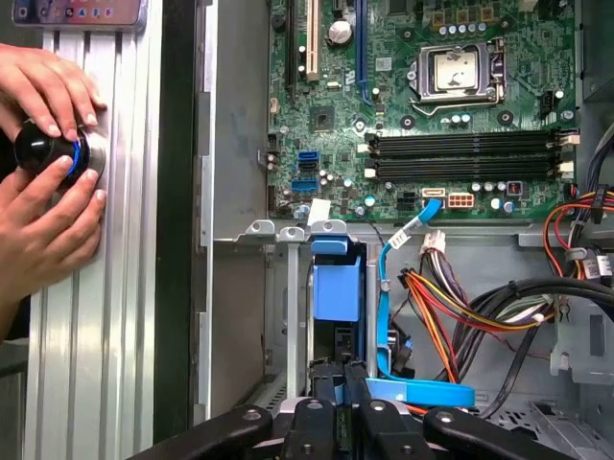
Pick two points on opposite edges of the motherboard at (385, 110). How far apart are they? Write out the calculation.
True size ~ 24.9 cm
Edges: (269, 110), (576, 110)
Size in the image = 576 - 269 = 307 px
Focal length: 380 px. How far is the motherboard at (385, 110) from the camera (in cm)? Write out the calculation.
Depth = focal length * true size / size in the image = 380 * 24.9 / 307 = 30.8 cm
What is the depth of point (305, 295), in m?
0.20
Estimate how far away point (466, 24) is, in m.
0.31
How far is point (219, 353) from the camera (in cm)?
24.1
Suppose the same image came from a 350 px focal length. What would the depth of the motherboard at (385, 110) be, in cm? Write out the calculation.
Depth = focal length * true size / size in the image = 350 * 24.9 / 307 = 28.4 cm
